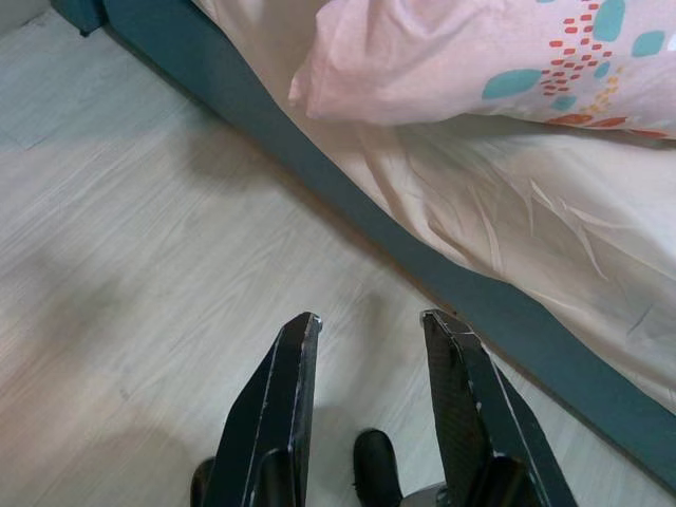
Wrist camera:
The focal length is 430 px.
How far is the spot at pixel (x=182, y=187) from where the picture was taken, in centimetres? 74.0 cm
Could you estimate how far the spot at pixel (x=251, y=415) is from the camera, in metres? 0.073 m
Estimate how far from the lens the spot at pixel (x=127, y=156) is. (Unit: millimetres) 733 mm
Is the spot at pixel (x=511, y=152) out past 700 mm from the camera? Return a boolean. false
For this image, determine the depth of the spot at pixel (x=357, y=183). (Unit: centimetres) 57.8 cm
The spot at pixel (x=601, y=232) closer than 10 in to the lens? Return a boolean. false
